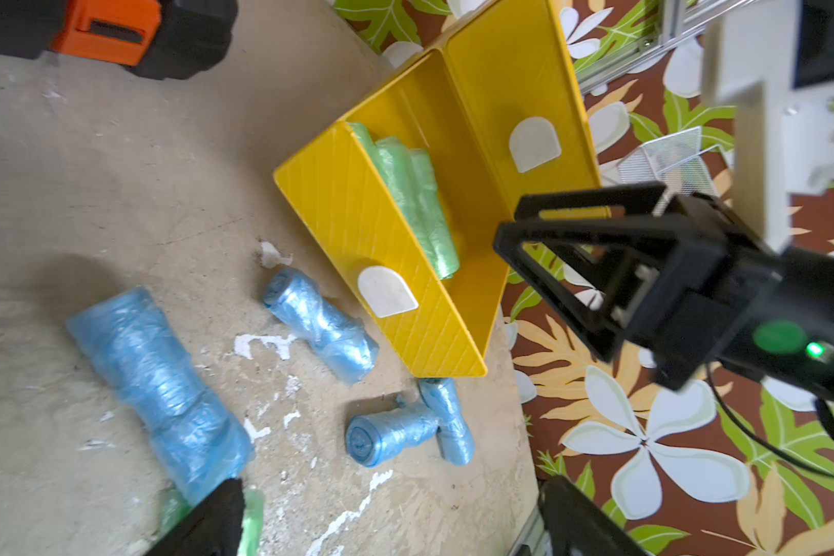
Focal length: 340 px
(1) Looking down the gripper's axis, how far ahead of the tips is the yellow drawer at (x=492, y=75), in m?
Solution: The yellow drawer at (x=492, y=75) is 0.245 meters ahead.
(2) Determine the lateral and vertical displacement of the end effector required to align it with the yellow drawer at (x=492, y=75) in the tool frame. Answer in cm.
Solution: In the gripper frame, pointing the fingers straight at the yellow drawer at (x=492, y=75) calls for a shift of 7.2 centimeters to the right and 11.4 centimeters up.
